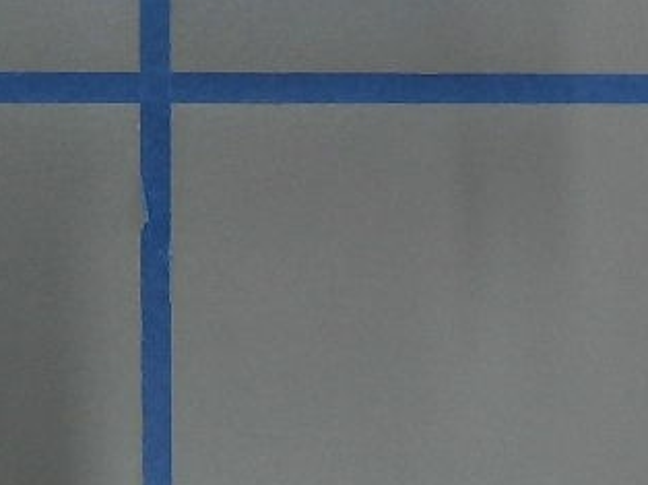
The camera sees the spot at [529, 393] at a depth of 33.0 cm.
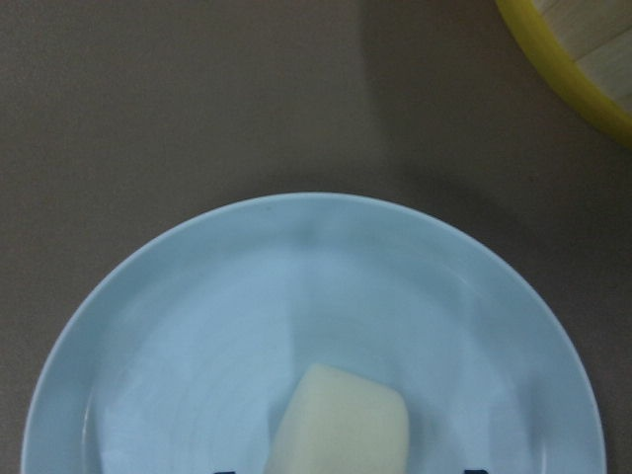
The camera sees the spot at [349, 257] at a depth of 15.5 cm.
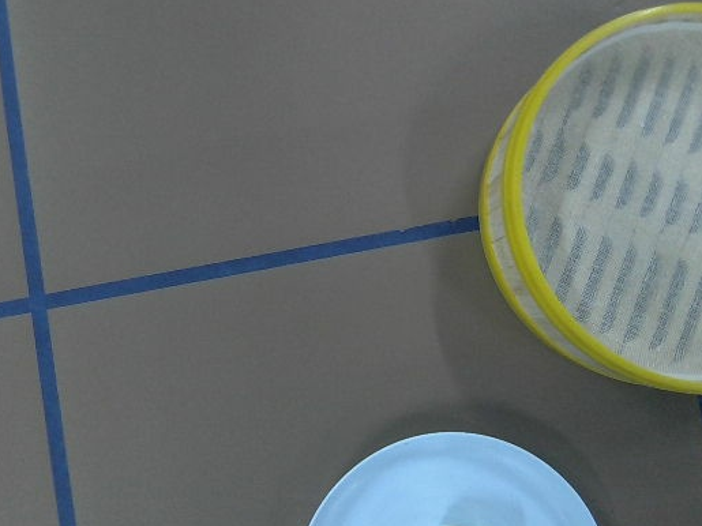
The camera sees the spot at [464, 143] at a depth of 40.7 cm.
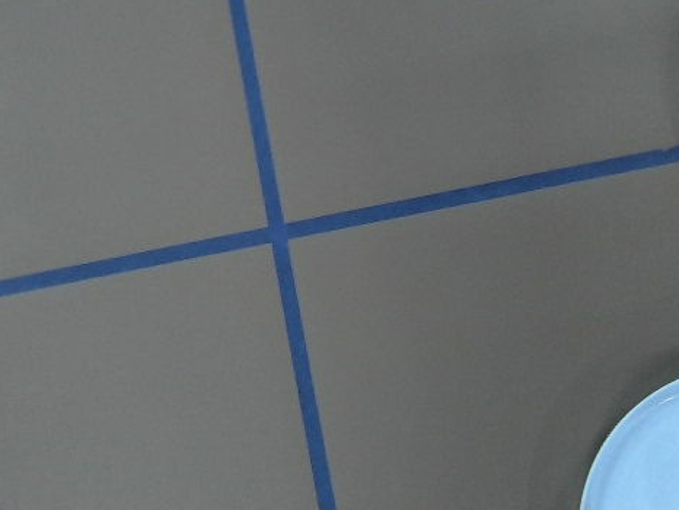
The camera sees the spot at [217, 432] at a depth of 39.7 cm.
